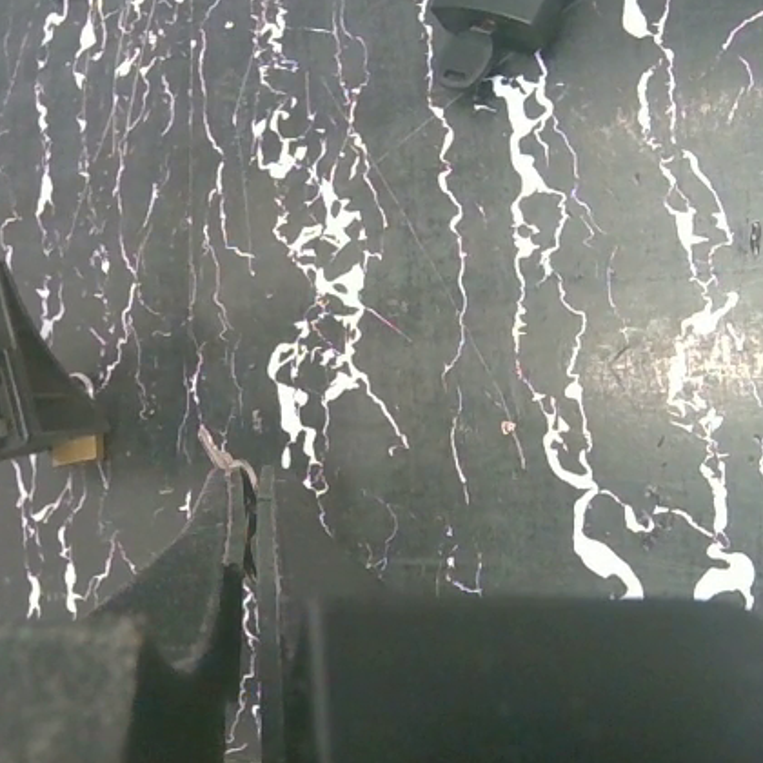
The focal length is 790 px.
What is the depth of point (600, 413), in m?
0.329
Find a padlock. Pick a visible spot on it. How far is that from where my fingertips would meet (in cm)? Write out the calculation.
Where the fingertips would meet: pixel (224, 479), depth ~ 14.9 cm
Padlock: pixel (498, 6), depth ~ 34.2 cm
Ahead = object depth - fingertip depth = 34.2 - 14.9 = 19.3 cm
Right of the fingertips ~ 10.9 cm
Down from the fingertips ~ -18.3 cm
Straight-line distance = sqrt(ahead**2 + right**2 + down**2) = sqrt(19.3**2 + 10.9**2 + (-18.3)**2) = 28.7 cm
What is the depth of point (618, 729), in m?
0.031
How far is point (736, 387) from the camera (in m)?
0.303
